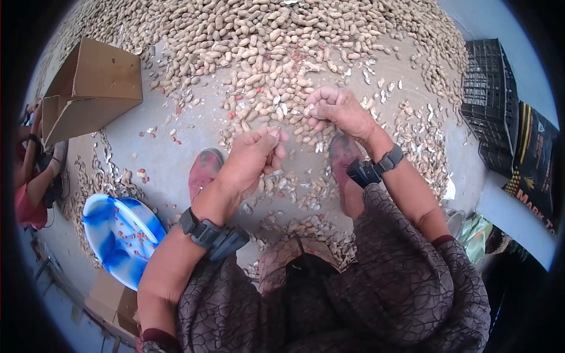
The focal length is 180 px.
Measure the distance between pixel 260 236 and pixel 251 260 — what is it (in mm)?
109

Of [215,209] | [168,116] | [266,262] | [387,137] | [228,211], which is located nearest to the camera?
[215,209]

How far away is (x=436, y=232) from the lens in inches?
8.25

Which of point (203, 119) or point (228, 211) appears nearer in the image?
point (228, 211)

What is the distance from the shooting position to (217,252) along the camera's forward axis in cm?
23.1

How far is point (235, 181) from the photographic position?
213 mm

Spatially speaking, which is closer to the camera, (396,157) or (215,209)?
(215,209)

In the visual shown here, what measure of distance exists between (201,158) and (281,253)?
321mm

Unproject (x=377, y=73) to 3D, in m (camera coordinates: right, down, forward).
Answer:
(0.249, -0.291, 0.403)

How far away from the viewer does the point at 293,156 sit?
45.0cm

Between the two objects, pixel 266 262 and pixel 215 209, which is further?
pixel 266 262

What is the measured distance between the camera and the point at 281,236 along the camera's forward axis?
514mm

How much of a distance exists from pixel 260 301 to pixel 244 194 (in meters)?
0.153

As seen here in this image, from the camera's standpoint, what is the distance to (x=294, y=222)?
507mm

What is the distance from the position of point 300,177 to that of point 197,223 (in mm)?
324

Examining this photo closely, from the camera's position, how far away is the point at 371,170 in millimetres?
277

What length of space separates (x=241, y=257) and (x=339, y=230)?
329 millimetres

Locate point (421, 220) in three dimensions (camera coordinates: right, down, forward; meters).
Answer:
(0.230, 0.076, 0.246)

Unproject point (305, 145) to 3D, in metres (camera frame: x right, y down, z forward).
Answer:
(0.039, -0.078, 0.443)

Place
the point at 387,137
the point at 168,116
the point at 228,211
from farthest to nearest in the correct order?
the point at 168,116 → the point at 387,137 → the point at 228,211

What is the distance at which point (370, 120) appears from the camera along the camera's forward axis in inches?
9.99

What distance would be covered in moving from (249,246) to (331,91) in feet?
1.557

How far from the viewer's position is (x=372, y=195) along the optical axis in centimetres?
24.5
